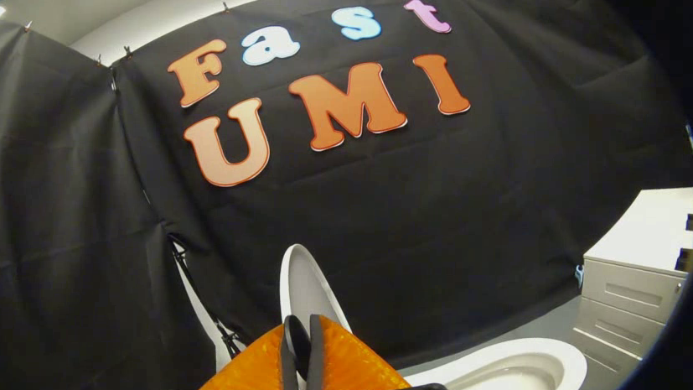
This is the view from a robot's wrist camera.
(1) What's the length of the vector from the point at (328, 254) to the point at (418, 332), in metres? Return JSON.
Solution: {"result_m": 0.560}
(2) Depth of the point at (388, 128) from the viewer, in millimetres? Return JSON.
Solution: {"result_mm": 940}
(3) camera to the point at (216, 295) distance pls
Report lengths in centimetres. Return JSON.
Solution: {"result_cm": 97.5}
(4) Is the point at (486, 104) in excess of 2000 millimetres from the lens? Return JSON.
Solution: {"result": false}
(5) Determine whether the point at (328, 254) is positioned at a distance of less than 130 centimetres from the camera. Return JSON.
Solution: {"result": true}
